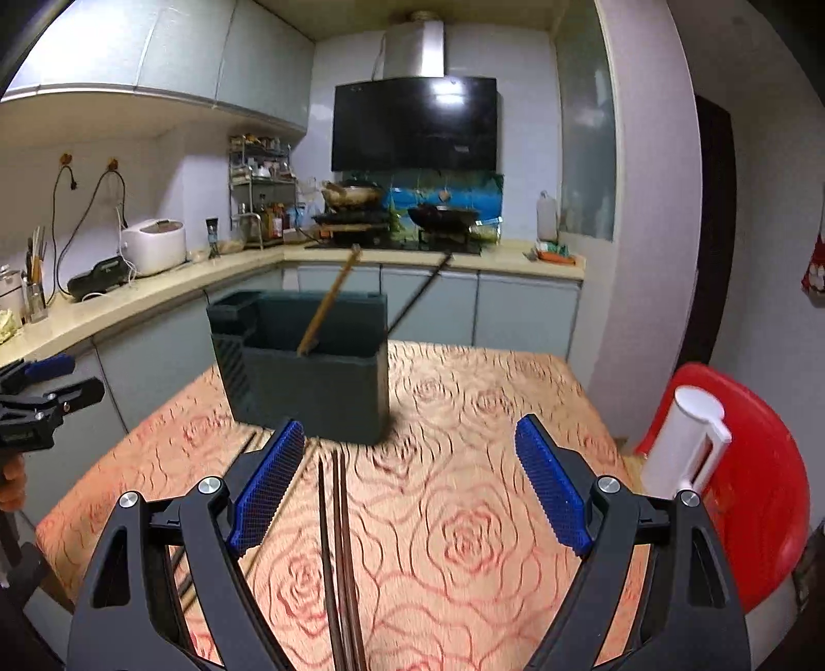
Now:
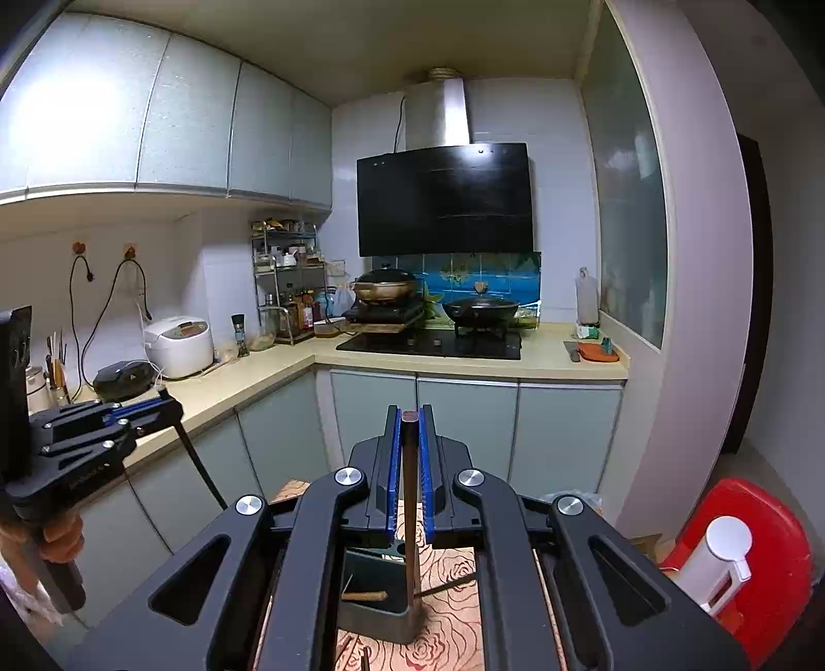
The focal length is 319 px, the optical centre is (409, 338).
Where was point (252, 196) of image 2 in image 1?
[236, 110]
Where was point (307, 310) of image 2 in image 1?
[277, 220]
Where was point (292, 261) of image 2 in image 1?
[266, 173]
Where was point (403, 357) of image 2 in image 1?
[368, 252]
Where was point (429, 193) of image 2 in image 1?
[401, 115]
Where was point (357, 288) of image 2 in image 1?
[327, 190]
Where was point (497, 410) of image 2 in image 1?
[457, 300]
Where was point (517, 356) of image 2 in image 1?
[477, 253]
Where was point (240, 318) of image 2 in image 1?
[214, 221]
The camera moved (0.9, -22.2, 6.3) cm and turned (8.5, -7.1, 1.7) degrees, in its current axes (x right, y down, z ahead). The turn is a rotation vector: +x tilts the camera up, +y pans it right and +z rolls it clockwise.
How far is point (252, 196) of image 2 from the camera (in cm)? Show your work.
Match in image 1: (236, 110)
Lens distortion: too large to triangulate
Estimated depth ≈ 111.3 cm
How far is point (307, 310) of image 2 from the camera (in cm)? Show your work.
Match in image 1: (277, 220)
Lens distortion: too large to triangulate
Estimated depth ≈ 154.9 cm
